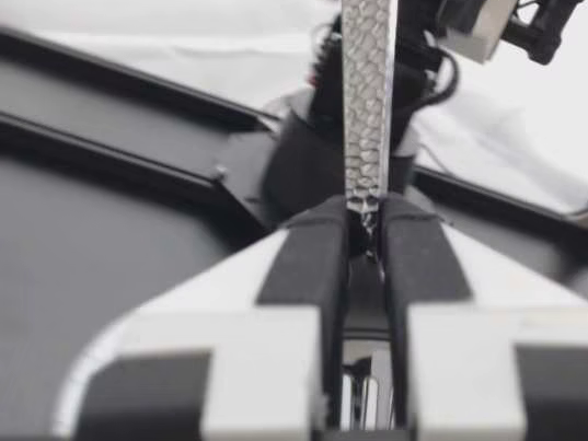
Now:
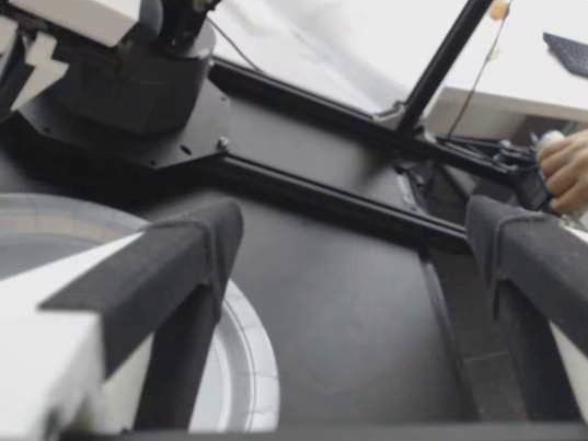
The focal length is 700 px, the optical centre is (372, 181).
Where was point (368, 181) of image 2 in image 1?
[567, 281]
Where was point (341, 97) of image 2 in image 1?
[530, 199]
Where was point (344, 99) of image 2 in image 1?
[534, 200]
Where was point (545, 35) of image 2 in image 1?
out of view
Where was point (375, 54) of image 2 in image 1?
[562, 155]
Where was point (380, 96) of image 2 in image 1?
[571, 196]
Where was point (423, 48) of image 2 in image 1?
out of view
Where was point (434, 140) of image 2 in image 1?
out of view
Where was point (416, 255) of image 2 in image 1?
out of view
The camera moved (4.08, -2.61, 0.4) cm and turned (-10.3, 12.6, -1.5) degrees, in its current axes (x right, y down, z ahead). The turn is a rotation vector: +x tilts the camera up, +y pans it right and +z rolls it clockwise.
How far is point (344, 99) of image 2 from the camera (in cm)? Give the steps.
Match in image 1: (534, 200)
Lens distortion: small
Without the rotation = (534, 200) rotated by (10.3, -12.6, 1.5) degrees = (379, 76)
Parallax in x = 379 - 344 = 35 px
Pixels from centre = 379 - 372 = 7 px
Depth = (focal length * move right - pixels from centre * move ahead) / parallax = (700 * 4.08 - 7 * 0.4) / 35 = (2856 - 2.8) / 35 = 2853.2 / 35 = 81.5 cm
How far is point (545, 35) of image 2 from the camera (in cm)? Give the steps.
Match in image 1: out of view, so can't triangulate
Estimated depth: about 141.9 cm
